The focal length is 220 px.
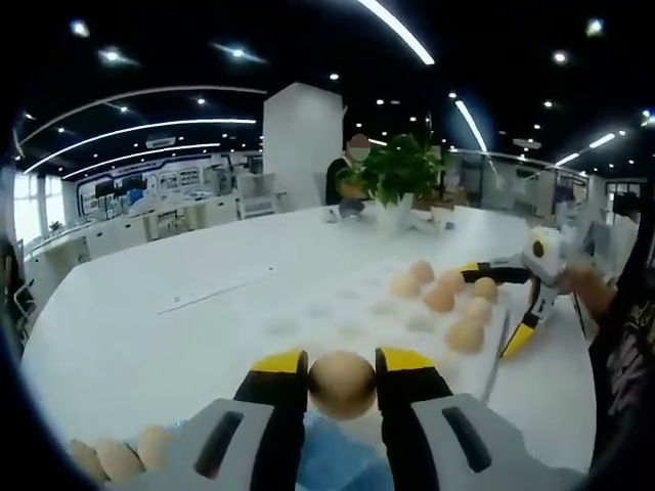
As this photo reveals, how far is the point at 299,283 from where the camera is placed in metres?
0.37

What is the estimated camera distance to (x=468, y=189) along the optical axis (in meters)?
4.82

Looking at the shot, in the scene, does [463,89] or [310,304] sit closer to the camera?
[310,304]

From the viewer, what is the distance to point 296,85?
2.65m

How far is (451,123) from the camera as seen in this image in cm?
387.1

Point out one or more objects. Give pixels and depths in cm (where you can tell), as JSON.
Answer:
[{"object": "white table", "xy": [154, 338]}, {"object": "brown egg", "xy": [342, 385], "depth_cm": 8.8}, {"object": "white egg tray", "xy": [354, 307], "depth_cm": 25.0}, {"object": "blue tray", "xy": [338, 460]}]

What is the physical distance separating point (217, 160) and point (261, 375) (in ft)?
19.59

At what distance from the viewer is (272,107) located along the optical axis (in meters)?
3.12

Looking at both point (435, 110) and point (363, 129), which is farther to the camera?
point (363, 129)

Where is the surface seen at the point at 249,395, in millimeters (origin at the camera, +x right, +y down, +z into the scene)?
(-31, 52, 60)

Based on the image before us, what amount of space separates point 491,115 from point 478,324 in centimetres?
511.1

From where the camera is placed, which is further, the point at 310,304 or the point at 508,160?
the point at 508,160

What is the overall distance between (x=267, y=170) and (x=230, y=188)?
36.05 inches

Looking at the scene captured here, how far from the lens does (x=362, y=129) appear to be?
14.577 ft

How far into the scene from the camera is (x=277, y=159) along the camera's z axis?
3.35 meters

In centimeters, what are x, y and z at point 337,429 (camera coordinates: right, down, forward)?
(0.0, 11.6, 10.4)

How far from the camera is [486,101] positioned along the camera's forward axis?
2630 millimetres

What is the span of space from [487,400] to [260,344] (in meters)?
0.23
